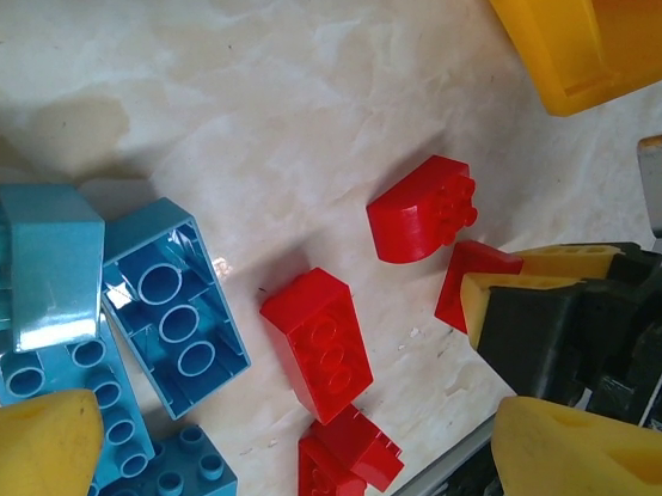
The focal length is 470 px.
In the gripper's own coordinates, how far up or down is the orange bin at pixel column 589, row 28 from its approach axis in m? 0.069 up
The distance from the gripper fingertips to the blue legos is what in m? Just the number. 0.060
Work out how far left or right the orange bin is from the claw. (Unit: m) 0.114 right
I need to know whether the red lego is less than 0.14 m from the hand's fingertips. Yes.
How far in the gripper's pointing direction does the orange bin lie beyond the fingertips in m? Just the number. 0.133
